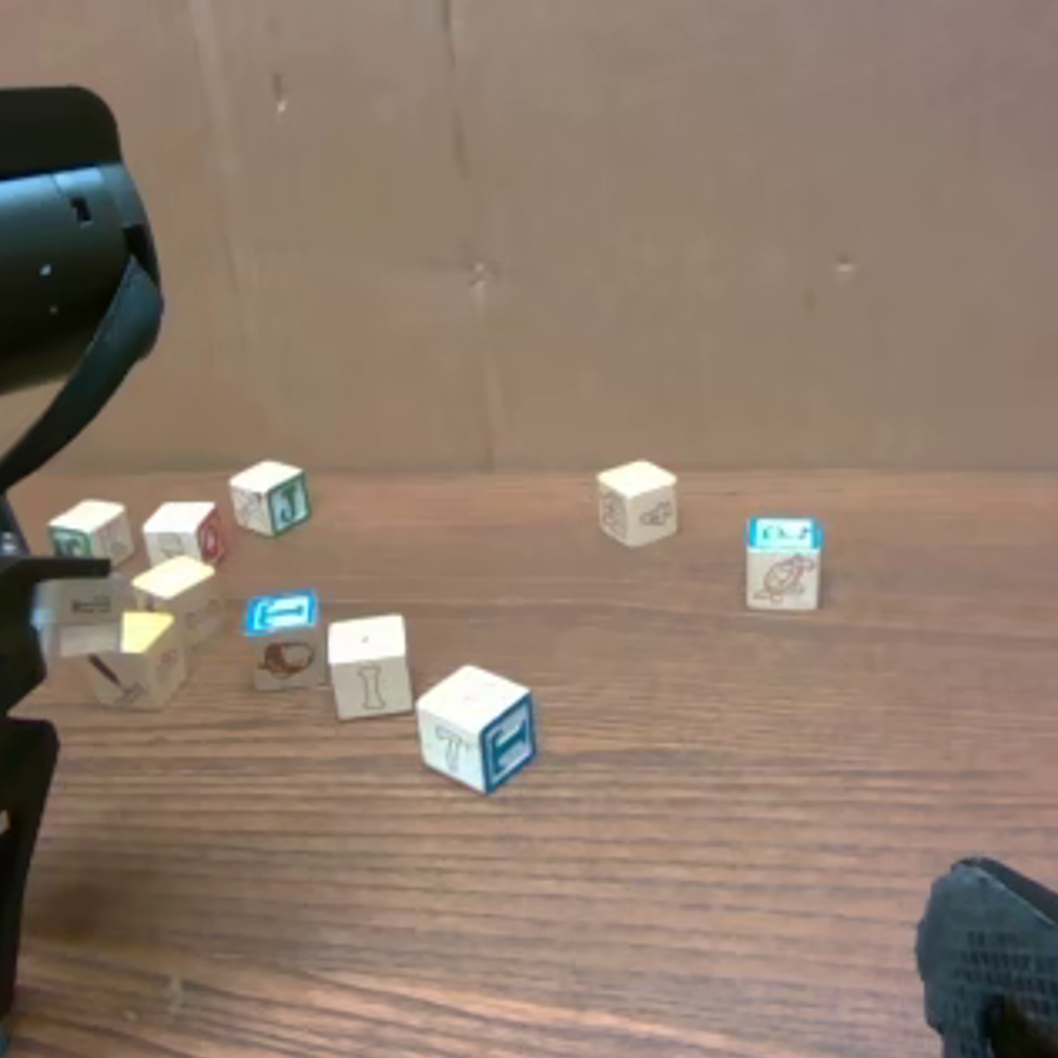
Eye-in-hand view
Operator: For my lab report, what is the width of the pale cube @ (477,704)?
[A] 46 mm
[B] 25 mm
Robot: [A] 46 mm
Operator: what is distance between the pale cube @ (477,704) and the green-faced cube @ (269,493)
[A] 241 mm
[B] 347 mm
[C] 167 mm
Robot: [A] 241 mm
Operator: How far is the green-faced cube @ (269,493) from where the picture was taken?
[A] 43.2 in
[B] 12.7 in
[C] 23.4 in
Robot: [C] 23.4 in
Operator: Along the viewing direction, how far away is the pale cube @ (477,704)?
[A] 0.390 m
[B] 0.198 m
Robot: [A] 0.390 m
